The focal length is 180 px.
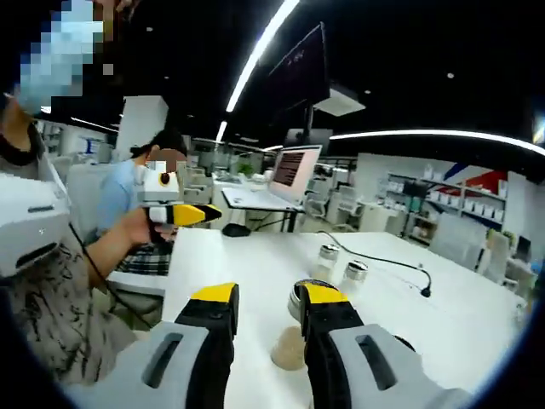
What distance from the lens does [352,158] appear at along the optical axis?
5.213 m

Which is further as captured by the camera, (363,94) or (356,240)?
(363,94)

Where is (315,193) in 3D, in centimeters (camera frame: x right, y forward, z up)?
(71.2, 278.4, 15.5)

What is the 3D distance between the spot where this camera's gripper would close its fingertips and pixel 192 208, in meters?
0.157

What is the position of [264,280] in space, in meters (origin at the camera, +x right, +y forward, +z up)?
(-0.013, 0.370, -0.170)

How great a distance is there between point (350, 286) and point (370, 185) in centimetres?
535.9

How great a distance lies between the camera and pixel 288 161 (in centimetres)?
82.7

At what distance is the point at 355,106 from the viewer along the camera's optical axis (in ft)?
8.747

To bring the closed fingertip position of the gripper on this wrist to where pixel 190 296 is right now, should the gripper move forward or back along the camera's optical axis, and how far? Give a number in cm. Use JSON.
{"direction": "forward", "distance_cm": 13.7}

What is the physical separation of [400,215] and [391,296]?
3.910 meters

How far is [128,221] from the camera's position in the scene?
26.6cm

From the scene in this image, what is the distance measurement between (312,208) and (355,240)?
2136 millimetres

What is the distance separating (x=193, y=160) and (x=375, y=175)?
556.1cm

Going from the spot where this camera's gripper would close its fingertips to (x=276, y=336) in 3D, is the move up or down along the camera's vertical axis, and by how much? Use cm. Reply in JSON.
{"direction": "down", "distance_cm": 14.5}

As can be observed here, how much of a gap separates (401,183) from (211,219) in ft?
17.453

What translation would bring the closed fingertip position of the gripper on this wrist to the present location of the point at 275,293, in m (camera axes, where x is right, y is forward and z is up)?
(-0.001, 0.203, -0.126)

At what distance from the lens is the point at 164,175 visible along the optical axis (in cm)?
28.5

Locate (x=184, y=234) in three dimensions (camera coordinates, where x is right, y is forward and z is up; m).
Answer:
(-0.271, 0.515, -0.098)

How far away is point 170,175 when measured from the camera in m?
0.299

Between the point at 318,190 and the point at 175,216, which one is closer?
the point at 175,216

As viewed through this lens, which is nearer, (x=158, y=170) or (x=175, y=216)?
(x=175, y=216)

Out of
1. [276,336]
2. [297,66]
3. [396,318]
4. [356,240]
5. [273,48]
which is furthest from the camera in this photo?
[273,48]

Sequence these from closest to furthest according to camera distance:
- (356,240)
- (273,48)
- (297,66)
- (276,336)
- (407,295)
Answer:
(276,336)
(407,295)
(297,66)
(356,240)
(273,48)

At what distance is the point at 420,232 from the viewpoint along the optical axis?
3.503 meters

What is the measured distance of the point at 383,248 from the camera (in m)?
0.696

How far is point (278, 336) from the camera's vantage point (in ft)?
0.713

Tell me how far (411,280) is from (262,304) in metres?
0.481
